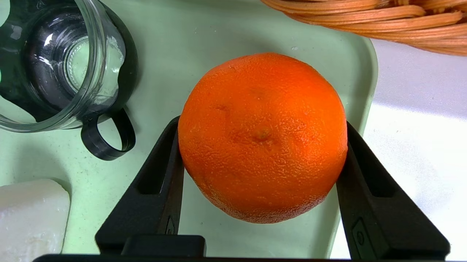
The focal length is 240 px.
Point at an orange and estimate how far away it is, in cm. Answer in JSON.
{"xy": [263, 126], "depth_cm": 8.4}
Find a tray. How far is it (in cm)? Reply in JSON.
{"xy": [192, 34], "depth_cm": 15.8}
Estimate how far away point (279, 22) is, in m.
0.15
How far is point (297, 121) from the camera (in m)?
0.08
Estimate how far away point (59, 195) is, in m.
0.15
